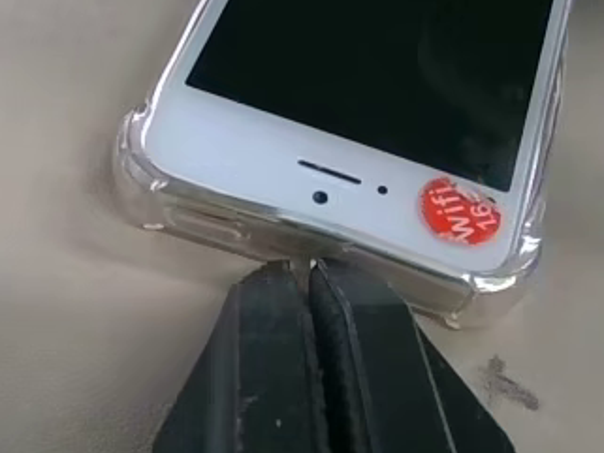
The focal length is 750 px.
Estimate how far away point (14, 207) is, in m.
0.11
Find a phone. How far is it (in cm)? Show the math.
Location: (356, 94)
Opposite edges: (196, 9), (558, 67)
Span in the image = sqrt((558 - 196)**2 + (67 - 9)**2) = 367 px
Real span ~ 5.9 cm
Depth = focal length * real span / span in the image = 750 * 5.9 / 367 = 12.1 cm
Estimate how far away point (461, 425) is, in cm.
6.4
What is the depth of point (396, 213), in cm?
10.4
